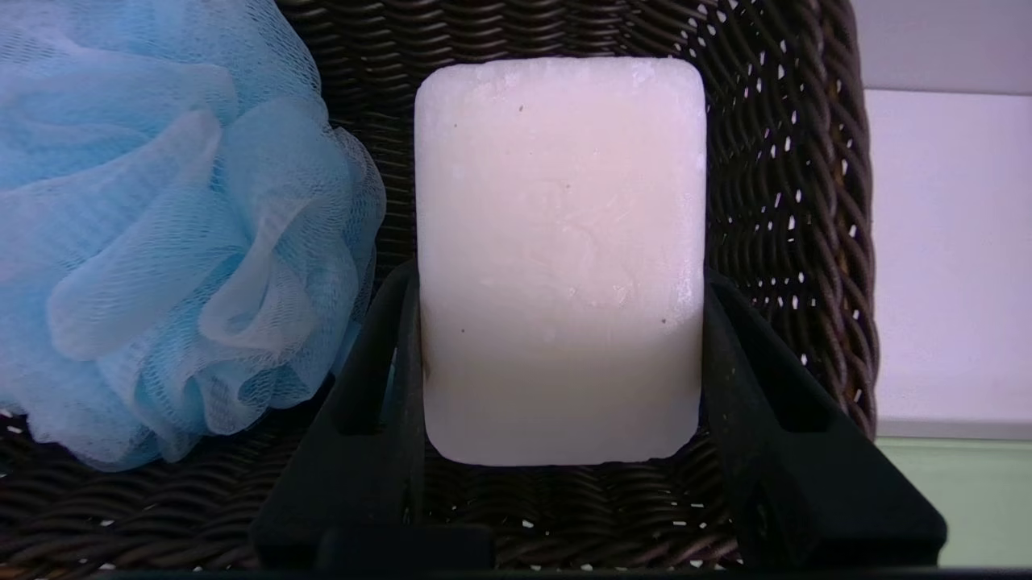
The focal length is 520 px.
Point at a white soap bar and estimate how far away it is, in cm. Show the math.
Position in the image: (560, 139)
Edges: (558, 58), (565, 463)
Apparent size = √((565 - 558)² + (463 - 58)²) = 405 px
Actual size ≈ 8.7 cm
Distance from the camera = focal length · actual size / apparent size = 520 · 8.7 / 405 = 11.2 cm
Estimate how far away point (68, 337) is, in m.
0.11
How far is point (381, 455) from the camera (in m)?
0.08
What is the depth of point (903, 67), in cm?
26.4
